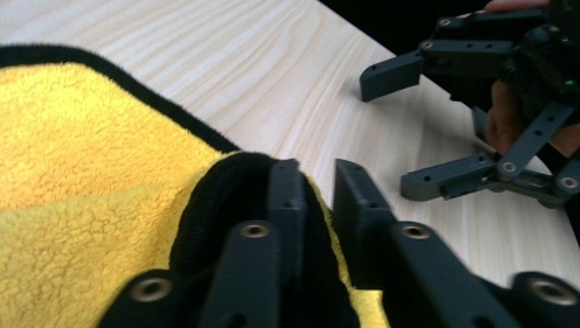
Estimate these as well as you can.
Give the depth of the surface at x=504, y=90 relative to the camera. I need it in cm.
18.7 centimetres
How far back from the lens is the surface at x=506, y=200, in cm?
21.3 centimetres
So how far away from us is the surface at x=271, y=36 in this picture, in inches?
8.2 inches
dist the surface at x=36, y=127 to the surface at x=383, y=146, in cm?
17.4 centimetres
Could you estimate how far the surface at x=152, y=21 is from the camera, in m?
0.165 metres
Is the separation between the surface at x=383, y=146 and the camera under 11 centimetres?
nope
